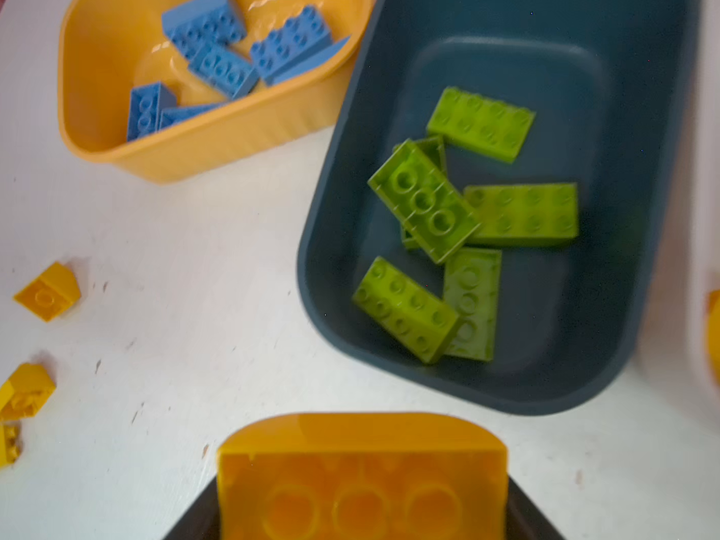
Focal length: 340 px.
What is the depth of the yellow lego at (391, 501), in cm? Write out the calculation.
Actual size: about 6.4 cm
Edge pixels: (219, 501), (505, 501)
Size in pixels = 505 - 219 = 286 px
Depth = focal length * actual size / size in pixels = 340 * 6.4 / 286 = 7.6 cm
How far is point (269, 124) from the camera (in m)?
0.244
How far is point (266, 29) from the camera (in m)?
0.306
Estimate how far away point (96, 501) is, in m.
0.267
